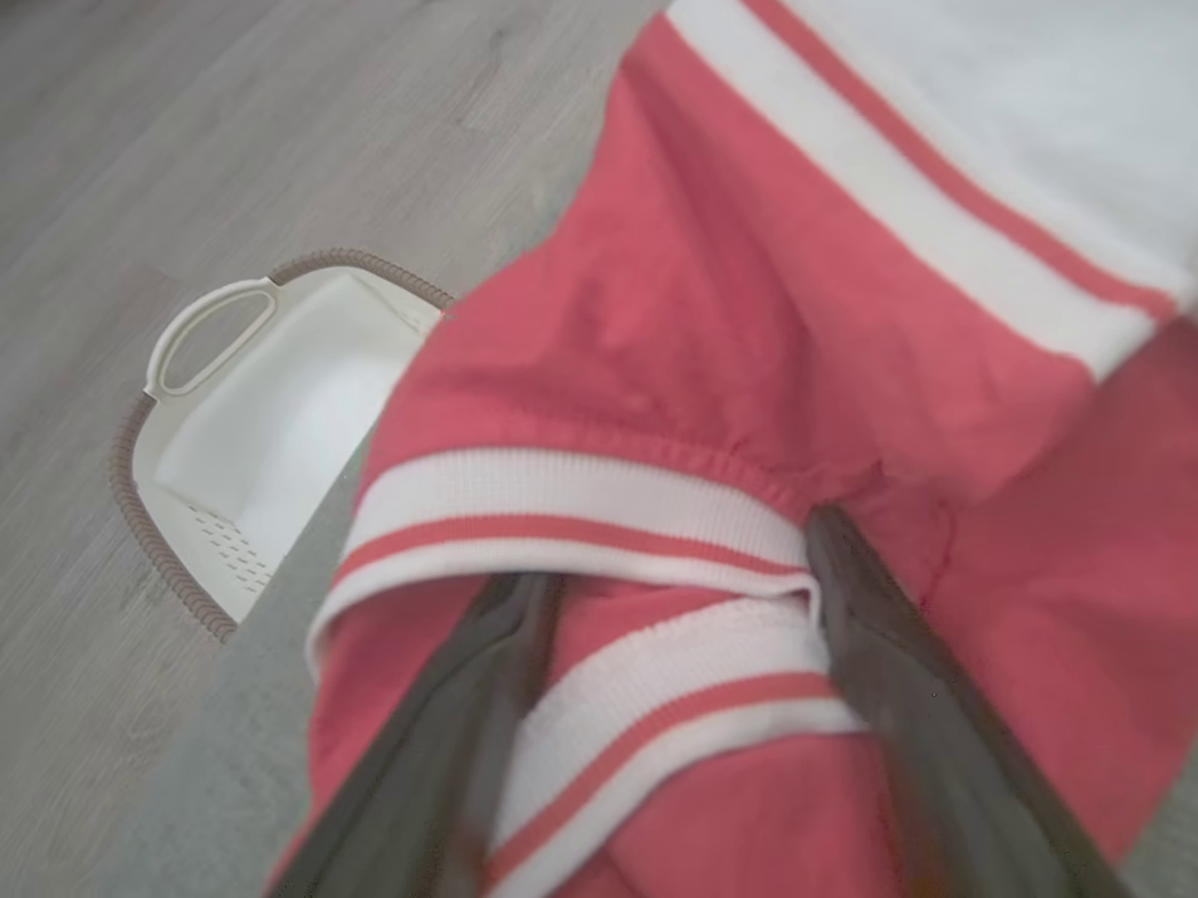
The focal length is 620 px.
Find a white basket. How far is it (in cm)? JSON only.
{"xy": [247, 420], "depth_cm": 47.1}
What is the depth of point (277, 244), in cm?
69.3
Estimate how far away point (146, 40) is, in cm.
90.7
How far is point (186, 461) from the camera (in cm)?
44.5
